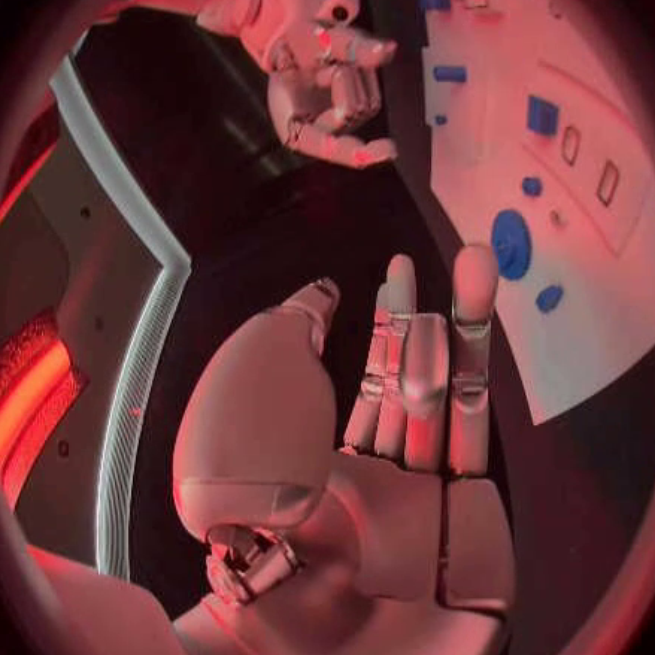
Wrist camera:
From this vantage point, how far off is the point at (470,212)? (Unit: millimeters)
210 millimeters
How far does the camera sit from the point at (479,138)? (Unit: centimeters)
14.2 centimeters
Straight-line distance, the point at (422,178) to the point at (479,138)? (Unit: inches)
7.8 inches
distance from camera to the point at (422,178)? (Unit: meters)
0.327 meters
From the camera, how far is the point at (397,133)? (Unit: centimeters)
37.3 centimeters
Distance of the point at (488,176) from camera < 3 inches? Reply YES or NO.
NO
